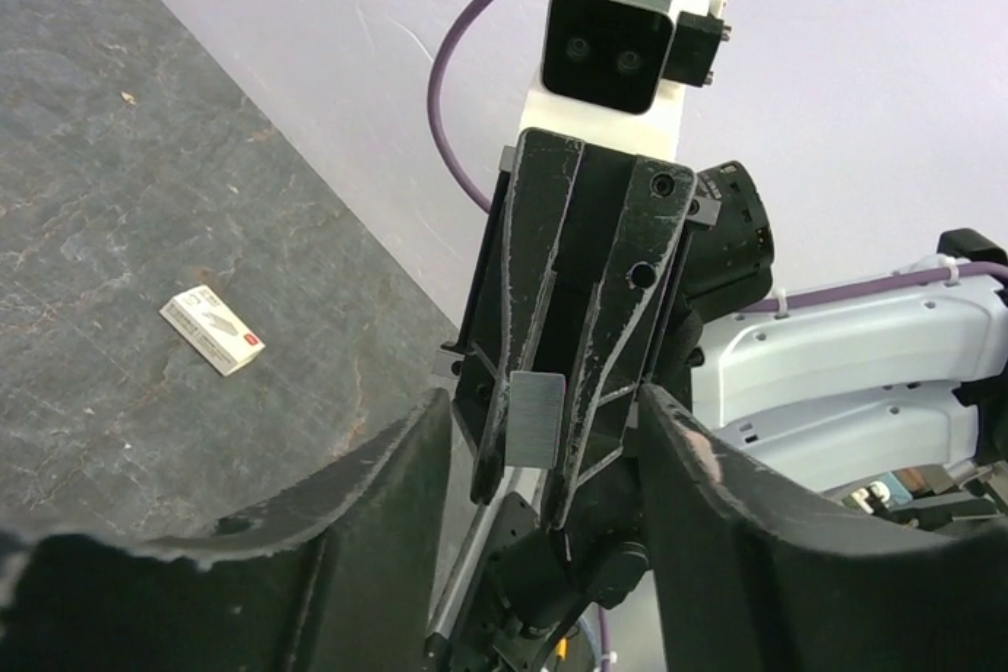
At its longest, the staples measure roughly 2.4 cm.
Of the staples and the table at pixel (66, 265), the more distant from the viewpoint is the table.
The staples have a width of 1.3 cm.
